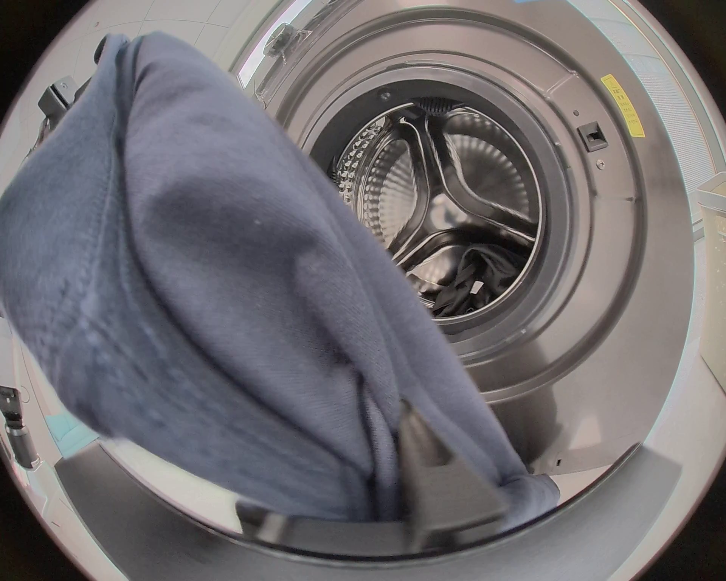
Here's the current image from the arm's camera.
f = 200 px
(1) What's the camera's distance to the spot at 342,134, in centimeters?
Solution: Around 20.9 cm.
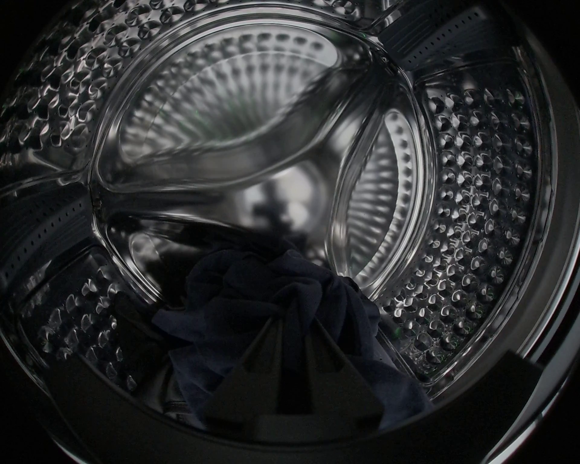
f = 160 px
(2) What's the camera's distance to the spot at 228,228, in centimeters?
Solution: Around 14.4 cm.
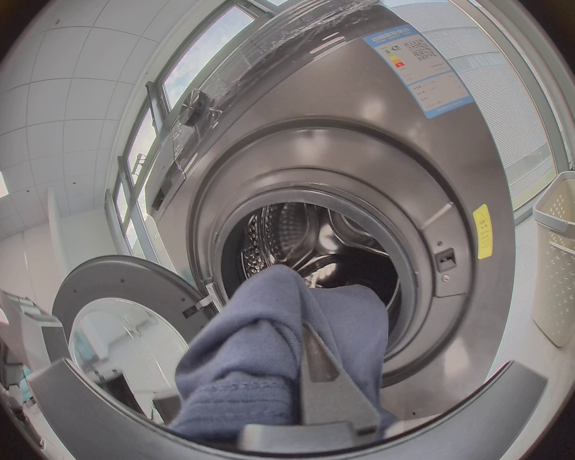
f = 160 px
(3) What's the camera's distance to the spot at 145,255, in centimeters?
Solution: Around 178.0 cm.
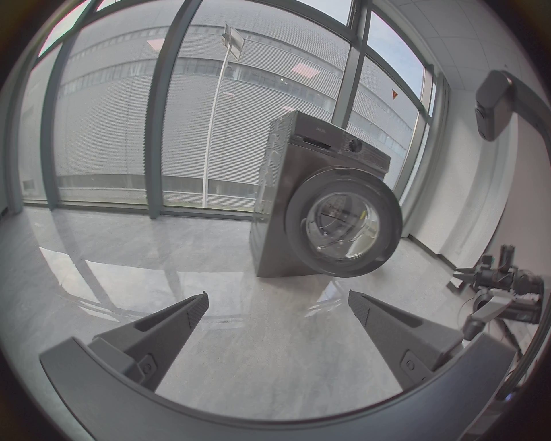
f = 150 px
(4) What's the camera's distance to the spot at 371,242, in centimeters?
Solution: Around 54.8 cm.
